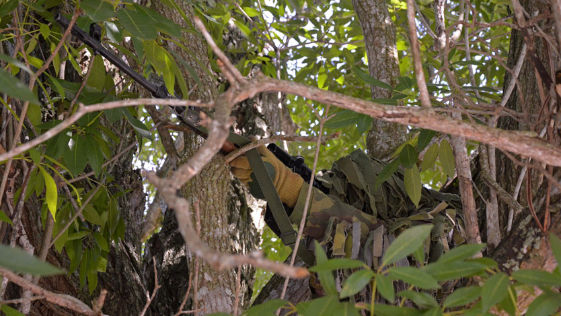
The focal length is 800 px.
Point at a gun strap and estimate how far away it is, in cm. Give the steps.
Position in the image: (274, 201)
Endpoints: (231, 132), (310, 265)
Size in pixels = sqrt((310 - 231)^2 + (265 - 132)^2) = 155 px
Actual size ≈ 39.6 cm
Distance from the camera = focal length * actual size / size in pixels = 800 * 39.6 / 155 = 204.4 cm
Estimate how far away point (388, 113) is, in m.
1.406
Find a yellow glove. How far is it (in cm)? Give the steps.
Position in the image: (276, 172)
Endpoints: (232, 160), (299, 191)
Size in pixels = sqrt((299 - 232)^2 + (191 - 160)^2) = 74 px
Actual size ≈ 19.4 cm
Distance from the camera = focal length * actual size / size in pixels = 800 * 19.4 / 74 = 209.7 cm
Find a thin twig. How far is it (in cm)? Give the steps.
Position in the image: (307, 199)
Endpoints: (277, 312), (327, 104)
Size in pixels = sqrt((327 - 277)^2 + (312 - 104)^2) = 214 px
Actual size ≈ 42.9 cm
Distance from the camera = focal length * actual size / size in pixels = 800 * 42.9 / 214 = 160.4 cm
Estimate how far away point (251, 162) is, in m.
2.044
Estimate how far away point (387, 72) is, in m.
2.614
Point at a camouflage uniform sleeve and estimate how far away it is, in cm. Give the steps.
Position in the image: (327, 213)
Endpoints: (294, 207), (379, 224)
Size in pixels = sqrt((379 - 294)^2 + (224 - 207)^2) = 87 px
Actual size ≈ 22.9 cm
Distance from the camera = focal length * actual size / size in pixels = 800 * 22.9 / 87 = 210.6 cm
